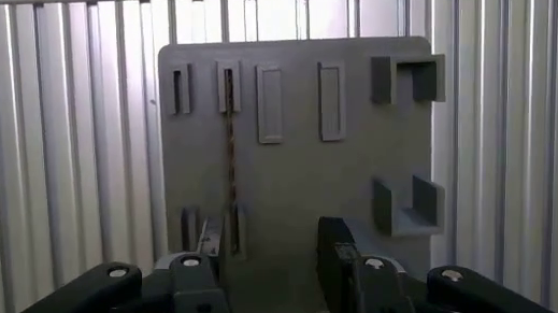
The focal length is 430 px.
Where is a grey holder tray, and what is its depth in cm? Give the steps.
Pixel: (330, 119)
Endpoints: (300, 41), (310, 312)
Size in pixels = sqrt((310 - 300)**2 + (312 - 41)**2) = 271 px
True size ~ 21.5 cm
Depth = focal length * true size / size in pixels = 430 * 21.5 / 271 = 34.1 cm
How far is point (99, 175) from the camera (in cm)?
32.7
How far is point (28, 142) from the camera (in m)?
0.322
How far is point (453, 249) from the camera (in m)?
0.341
